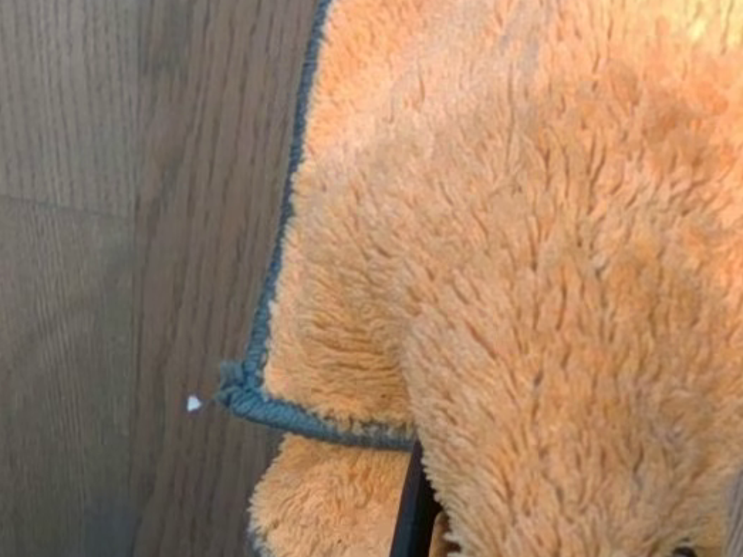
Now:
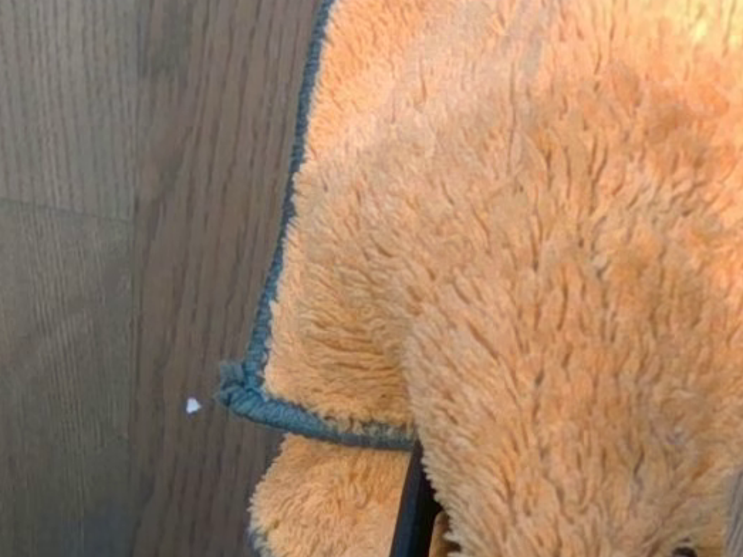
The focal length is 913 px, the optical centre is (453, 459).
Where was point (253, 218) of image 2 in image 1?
[254, 215]
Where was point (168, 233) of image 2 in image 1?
[169, 231]
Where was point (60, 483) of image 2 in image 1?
[61, 481]
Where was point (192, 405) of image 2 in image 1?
[193, 403]
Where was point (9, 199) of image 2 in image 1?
[10, 197]
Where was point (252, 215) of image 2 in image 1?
[253, 212]
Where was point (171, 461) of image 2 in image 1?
[172, 459]
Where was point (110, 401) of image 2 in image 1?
[110, 399]
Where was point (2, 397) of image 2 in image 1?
[2, 395]
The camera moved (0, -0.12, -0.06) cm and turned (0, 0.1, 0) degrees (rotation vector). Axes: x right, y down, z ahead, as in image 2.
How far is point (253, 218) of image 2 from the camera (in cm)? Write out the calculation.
In image 1: (254, 215)
Lens distortion: small
With the camera's turn undone = (254, 215) rotated by (0, -0.1, 0) degrees = (252, 215)
Shift in y = 215 − 218 = -3 px, too small to triangulate
Depth ≈ 39.1 cm
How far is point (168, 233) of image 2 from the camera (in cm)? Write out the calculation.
In image 1: (169, 231)
Lens distortion: small
With the camera's turn undone = (169, 231) rotated by (0, -0.1, 0) degrees = (167, 231)
Shift in y = 231 − 233 = -2 px, too small to triangulate
Depth ≈ 39.8 cm
